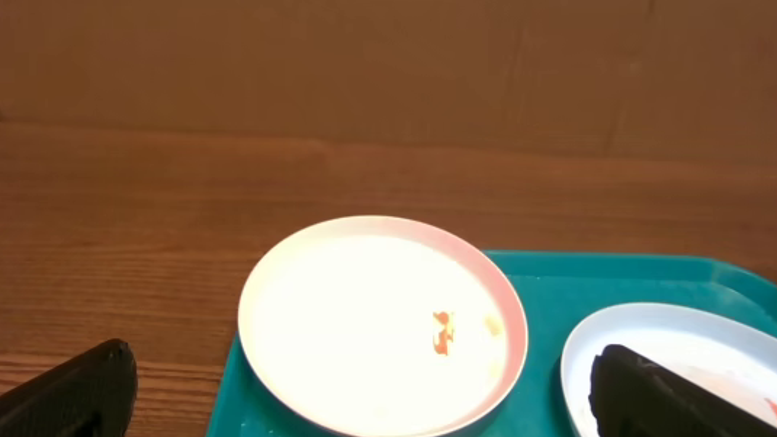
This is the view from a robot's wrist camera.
### Still short of the white plate at (381, 314) after the jaws advance 30 cm straight ahead? True or false?
false

### How far in the gripper's pointing direction does the tray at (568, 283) lie beyond the fingertips? Use cm. Reply in plain English.
Approx. 24.5 cm.

### L/R offset to the white plate at (381, 314) from the tips? Use cm. Reply in plain English.
Roughly 1.1 cm right.

